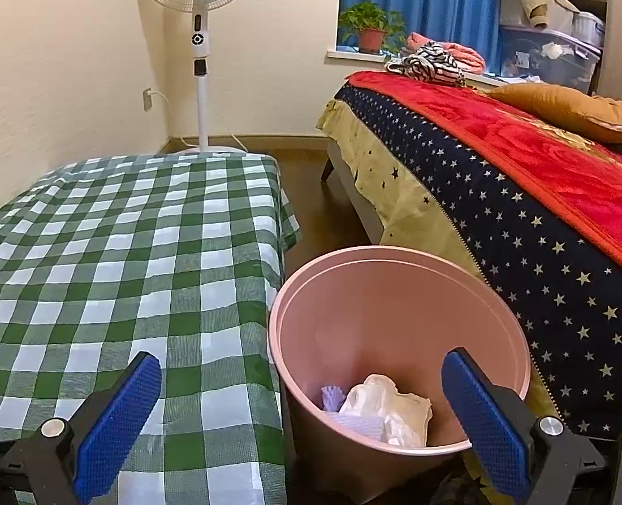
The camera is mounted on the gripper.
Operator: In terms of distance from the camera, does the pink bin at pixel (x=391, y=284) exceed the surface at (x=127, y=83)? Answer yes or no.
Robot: no
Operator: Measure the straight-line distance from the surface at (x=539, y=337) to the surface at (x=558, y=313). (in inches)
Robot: 1.4 inches
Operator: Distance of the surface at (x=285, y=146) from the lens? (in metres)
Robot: 1.631 metres
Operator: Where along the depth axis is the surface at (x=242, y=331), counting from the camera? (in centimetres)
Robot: 26.3 centimetres
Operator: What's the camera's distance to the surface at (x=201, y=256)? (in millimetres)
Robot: 350 millimetres
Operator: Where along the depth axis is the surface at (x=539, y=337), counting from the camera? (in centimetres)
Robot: 27.0 centimetres
